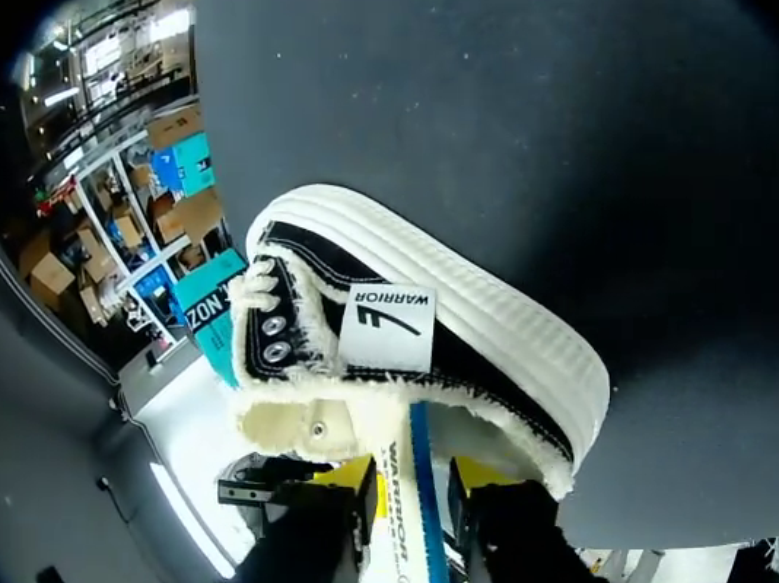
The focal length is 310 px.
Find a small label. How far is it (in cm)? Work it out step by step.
Pixel: (385, 334)
Endpoints: (343, 323), (433, 330)
Size in the image = √((433 - 343)² + (330 - 323)²) = 90 px
Real size ≈ 3.5 cm
Distance = focal length · real size / size in the image = 310 · 3.5 / 90 = 12.1 cm
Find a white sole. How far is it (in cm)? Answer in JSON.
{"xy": [509, 330], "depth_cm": 11.4}
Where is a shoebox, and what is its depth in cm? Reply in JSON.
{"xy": [202, 293], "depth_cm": 43.7}
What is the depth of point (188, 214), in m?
1.163
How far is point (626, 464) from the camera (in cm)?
12.3
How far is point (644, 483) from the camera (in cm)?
11.7
